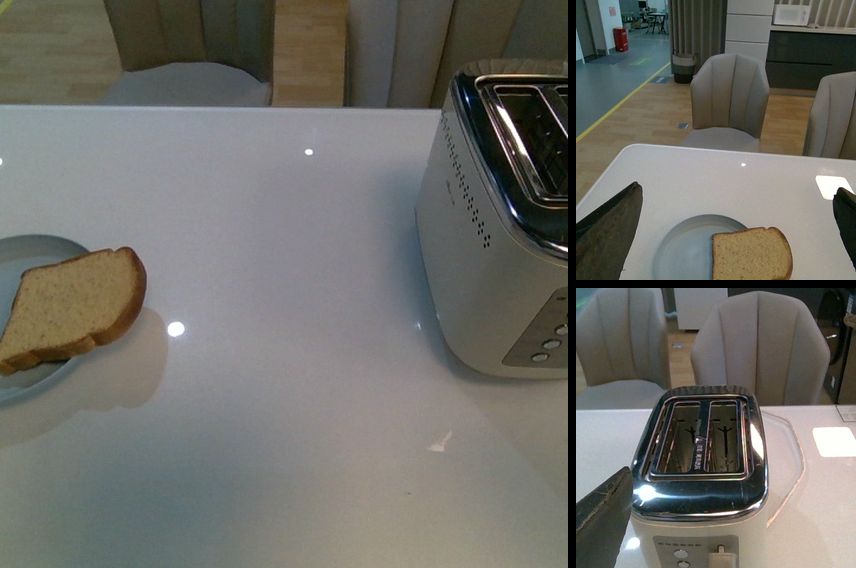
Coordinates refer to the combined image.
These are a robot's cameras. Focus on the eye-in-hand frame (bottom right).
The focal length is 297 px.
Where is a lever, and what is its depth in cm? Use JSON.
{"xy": [721, 562], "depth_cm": 29.0}
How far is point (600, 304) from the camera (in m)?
1.368
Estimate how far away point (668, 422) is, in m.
0.401
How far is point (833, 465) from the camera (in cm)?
58.9
